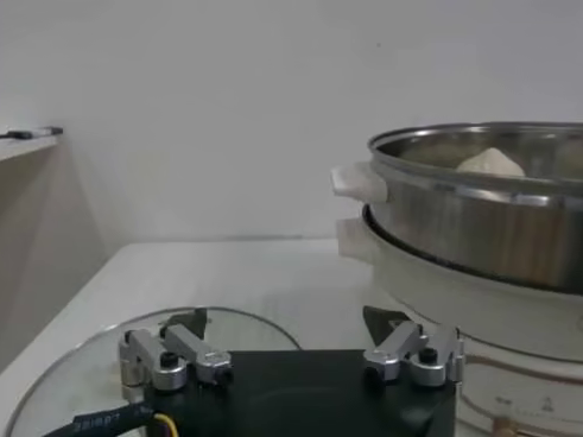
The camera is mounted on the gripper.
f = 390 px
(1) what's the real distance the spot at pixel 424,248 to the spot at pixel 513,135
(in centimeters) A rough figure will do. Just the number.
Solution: 25
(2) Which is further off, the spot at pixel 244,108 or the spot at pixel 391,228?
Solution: spot at pixel 244,108
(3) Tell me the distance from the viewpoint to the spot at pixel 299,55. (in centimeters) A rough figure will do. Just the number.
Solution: 62
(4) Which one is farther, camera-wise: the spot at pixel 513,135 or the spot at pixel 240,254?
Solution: spot at pixel 240,254
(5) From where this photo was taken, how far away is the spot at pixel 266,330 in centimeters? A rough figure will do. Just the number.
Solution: 46
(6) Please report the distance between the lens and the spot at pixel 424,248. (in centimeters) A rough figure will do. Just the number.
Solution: 31
